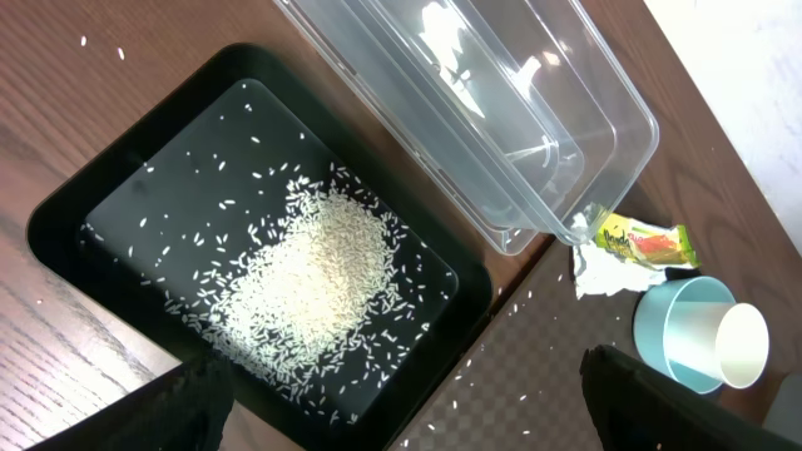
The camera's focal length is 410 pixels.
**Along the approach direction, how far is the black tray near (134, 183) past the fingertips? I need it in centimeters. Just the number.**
18.9

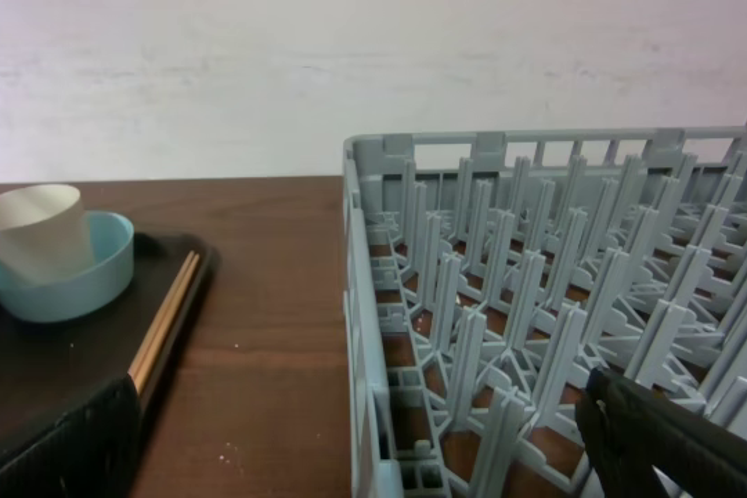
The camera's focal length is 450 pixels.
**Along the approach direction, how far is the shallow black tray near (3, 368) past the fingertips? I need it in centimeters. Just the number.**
17.8

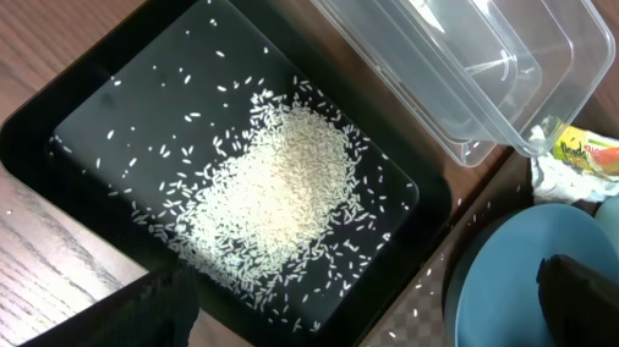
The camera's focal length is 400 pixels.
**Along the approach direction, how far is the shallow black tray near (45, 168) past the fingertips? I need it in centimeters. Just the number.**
15.4

